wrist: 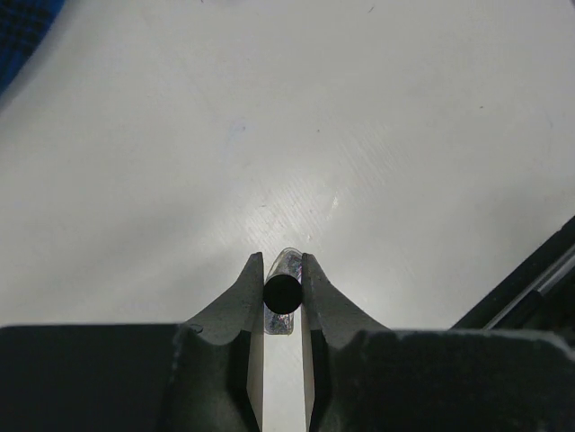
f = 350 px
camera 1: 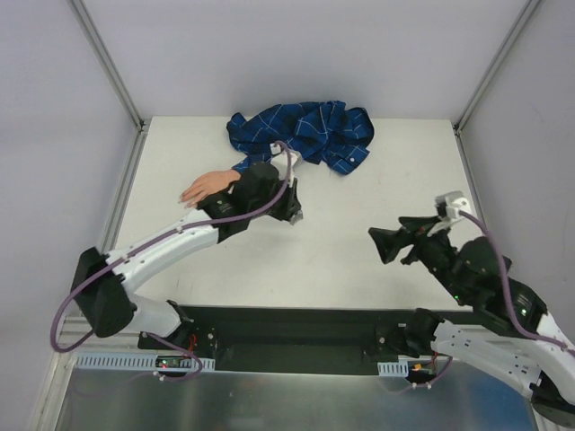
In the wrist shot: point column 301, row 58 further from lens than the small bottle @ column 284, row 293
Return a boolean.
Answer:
true
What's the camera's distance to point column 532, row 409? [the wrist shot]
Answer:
roughly 30mm
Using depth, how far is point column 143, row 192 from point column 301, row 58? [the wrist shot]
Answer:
roughly 213mm
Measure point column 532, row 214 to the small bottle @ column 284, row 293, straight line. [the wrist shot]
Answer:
roughly 436mm
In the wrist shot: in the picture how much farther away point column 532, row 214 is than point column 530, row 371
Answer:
roughly 400mm
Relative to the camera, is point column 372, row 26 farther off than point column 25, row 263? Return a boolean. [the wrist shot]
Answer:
true
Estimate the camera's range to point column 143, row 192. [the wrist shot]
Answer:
roughly 323mm
